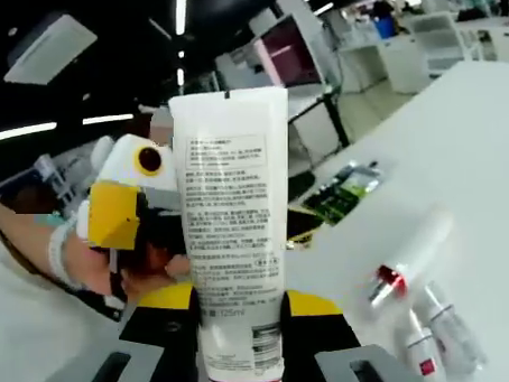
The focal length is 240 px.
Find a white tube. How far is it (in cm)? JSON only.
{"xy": [229, 236], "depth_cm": 9.9}
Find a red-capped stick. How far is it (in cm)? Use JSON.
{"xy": [412, 259], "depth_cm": 19.7}
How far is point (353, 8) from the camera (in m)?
3.136
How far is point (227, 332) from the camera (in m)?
0.093
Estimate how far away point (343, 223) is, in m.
0.355
